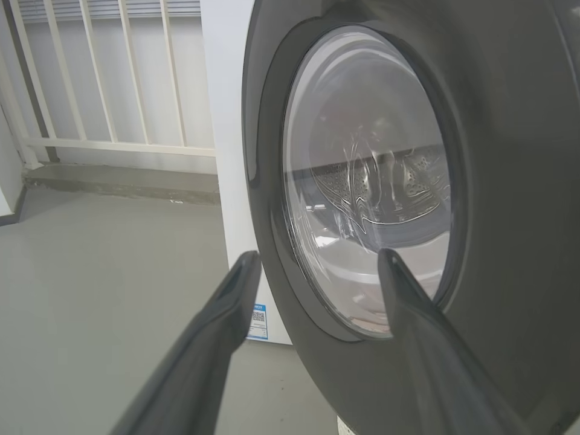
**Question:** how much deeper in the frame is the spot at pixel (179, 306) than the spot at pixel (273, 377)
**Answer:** Just about 7.1 inches.

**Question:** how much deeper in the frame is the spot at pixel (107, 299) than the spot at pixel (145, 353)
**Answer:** Just about 5.8 inches.

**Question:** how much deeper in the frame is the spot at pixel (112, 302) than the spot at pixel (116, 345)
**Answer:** Just about 4.8 inches.

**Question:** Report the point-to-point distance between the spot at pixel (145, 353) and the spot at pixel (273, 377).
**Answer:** My estimate is 11.1 inches.

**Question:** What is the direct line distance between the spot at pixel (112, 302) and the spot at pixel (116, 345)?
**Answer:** 6.1 inches

